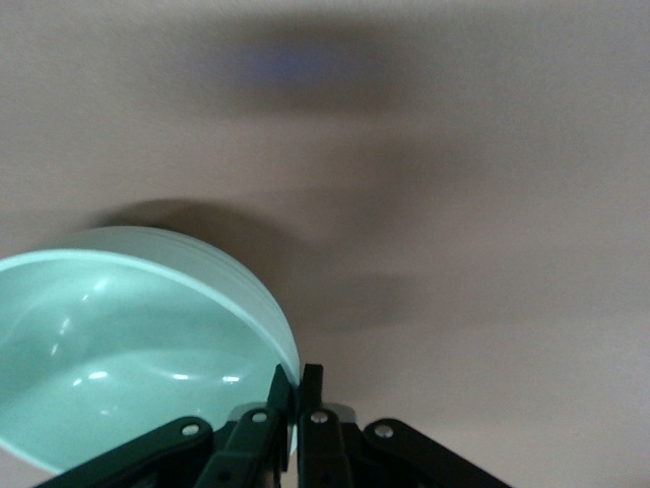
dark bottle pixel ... Not in this picture
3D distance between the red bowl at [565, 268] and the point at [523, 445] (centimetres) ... No red bowl in view
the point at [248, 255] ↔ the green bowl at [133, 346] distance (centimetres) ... 7.2
